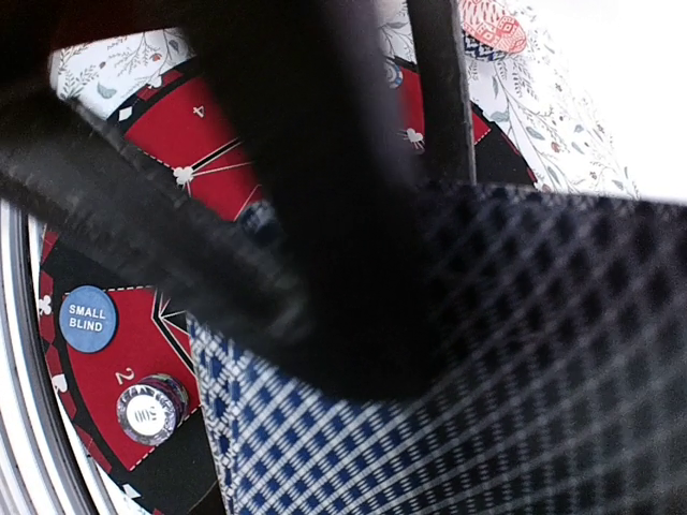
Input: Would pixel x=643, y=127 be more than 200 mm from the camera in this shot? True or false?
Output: true
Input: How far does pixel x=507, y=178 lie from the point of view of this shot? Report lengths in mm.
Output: 346 mm
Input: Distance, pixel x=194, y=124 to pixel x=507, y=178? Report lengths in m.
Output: 0.302 m
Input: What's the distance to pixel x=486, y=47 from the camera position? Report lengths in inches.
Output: 12.9 in
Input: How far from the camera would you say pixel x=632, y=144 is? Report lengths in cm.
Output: 41.6 cm
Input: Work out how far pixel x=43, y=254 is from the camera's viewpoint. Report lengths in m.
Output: 0.217 m
